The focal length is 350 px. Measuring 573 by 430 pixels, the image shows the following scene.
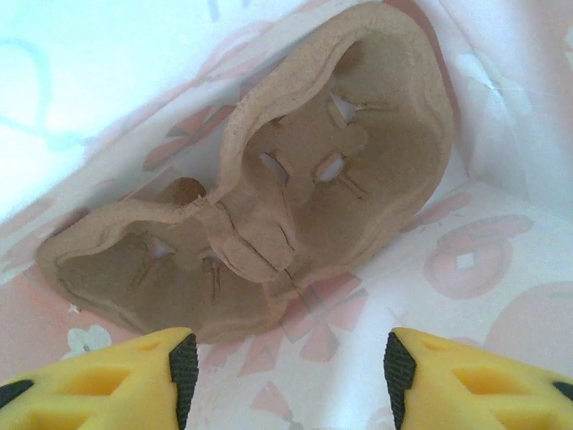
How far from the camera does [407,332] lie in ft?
0.28

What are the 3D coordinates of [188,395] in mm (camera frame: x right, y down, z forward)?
(-26, 46, 88)

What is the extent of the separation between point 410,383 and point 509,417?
0.02 metres

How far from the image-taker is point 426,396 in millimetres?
68

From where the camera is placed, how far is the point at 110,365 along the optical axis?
7.0 cm

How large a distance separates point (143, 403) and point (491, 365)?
67 mm

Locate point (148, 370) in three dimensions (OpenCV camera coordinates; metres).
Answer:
(-0.028, 0.031, 0.068)

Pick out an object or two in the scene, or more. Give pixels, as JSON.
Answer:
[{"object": "brown pulp cup carrier", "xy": [295, 187]}]

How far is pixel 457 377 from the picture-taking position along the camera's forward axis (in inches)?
2.67

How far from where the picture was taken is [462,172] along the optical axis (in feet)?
0.71

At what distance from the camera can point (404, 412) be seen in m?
0.08

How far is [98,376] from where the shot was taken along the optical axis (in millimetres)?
70

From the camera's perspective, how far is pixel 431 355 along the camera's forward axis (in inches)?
2.90

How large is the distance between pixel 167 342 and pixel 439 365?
5.9 centimetres
